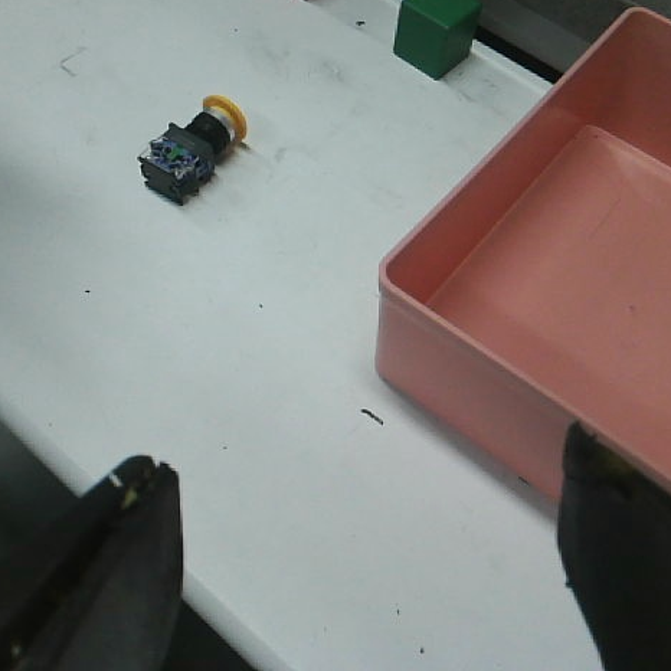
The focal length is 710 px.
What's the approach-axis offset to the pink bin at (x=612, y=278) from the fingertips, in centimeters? Still 37.5 cm.
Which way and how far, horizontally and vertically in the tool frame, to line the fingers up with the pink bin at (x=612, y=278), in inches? The gripper should go 6.9 in right and 3.3 in down.
